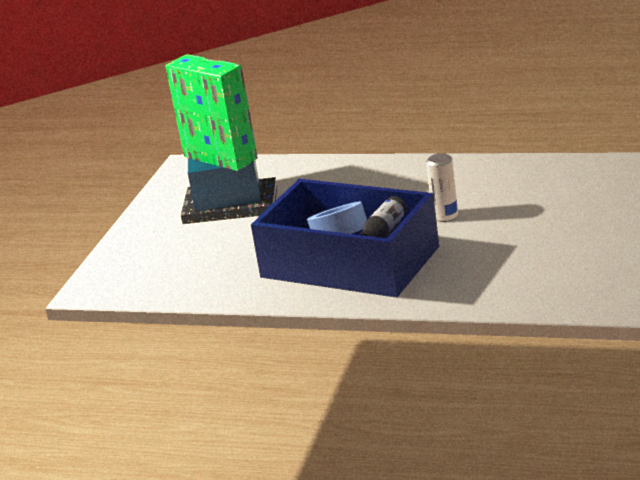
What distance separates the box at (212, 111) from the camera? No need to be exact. 3.0 meters.
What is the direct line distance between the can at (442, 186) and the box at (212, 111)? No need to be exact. 0.5 meters.
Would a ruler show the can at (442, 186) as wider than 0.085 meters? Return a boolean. False
